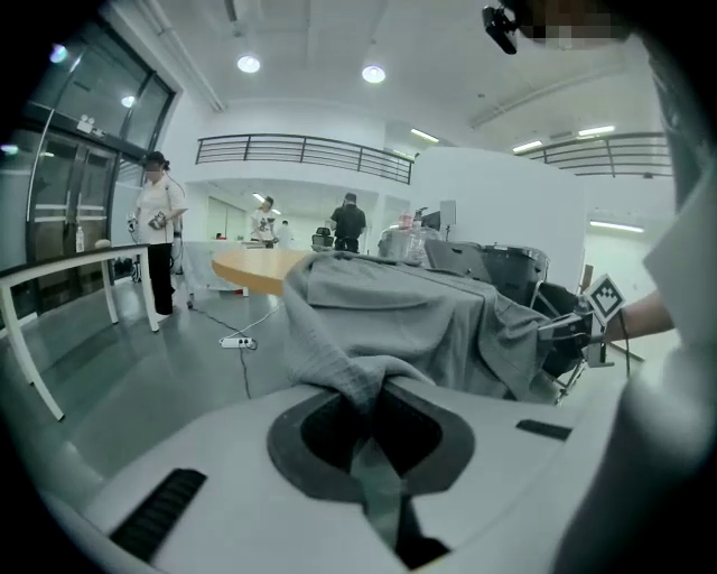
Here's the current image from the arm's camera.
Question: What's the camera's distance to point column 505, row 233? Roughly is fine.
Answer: 1.9 metres

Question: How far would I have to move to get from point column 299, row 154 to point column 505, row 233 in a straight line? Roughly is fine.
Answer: 4.8 metres

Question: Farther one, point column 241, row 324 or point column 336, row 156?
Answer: Point column 336, row 156

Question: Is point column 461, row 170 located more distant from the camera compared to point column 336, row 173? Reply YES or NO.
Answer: NO

